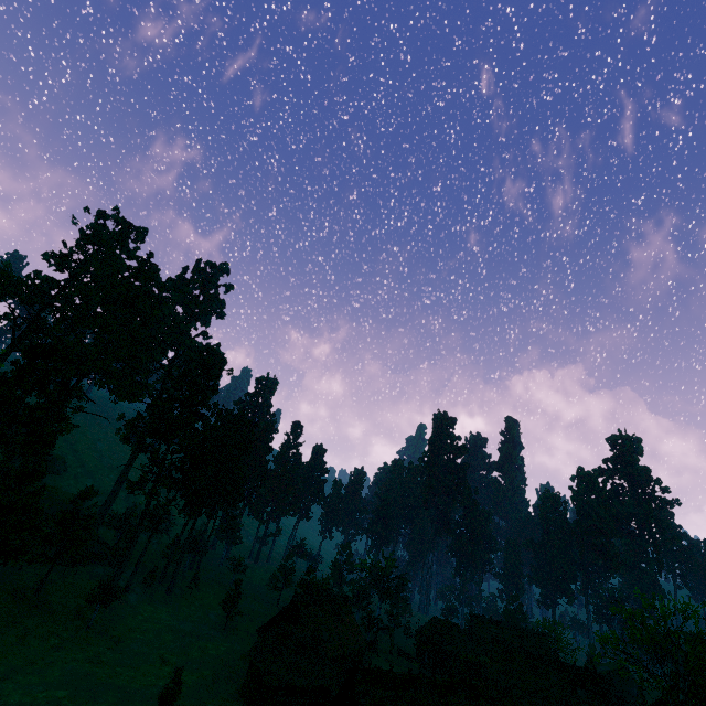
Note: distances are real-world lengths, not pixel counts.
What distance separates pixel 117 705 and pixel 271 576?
46.6 metres

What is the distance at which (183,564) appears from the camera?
227 ft

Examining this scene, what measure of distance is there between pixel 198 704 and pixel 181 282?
68633mm

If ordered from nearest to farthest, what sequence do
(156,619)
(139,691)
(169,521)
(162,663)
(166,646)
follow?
(139,691), (162,663), (166,646), (156,619), (169,521)

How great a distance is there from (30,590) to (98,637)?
9513 millimetres

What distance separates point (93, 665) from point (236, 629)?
22117 millimetres

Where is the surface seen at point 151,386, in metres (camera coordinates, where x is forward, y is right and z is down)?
(64.19, -36.61, 6.12)

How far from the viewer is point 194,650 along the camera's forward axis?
3962 cm

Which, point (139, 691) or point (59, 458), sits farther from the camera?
point (59, 458)

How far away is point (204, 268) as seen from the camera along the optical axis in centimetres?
7988

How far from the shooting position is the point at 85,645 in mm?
35375

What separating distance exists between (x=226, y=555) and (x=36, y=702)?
178ft

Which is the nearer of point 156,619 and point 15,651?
point 15,651

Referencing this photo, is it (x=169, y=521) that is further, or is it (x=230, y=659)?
(x=169, y=521)

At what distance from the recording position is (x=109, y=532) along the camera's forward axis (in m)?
67.9

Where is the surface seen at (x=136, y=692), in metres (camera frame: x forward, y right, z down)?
(30.08, -18.47, 28.90)

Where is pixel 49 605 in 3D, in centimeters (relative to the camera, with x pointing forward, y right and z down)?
(3816, -3285, 2725)

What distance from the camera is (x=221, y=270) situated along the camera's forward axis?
7906 centimetres

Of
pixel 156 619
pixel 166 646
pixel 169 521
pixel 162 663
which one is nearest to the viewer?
pixel 162 663

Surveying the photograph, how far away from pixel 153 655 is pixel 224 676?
7.62 m

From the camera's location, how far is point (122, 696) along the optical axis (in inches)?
1145

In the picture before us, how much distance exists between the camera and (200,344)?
77.8 meters

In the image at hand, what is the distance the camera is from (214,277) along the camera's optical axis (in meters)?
79.8
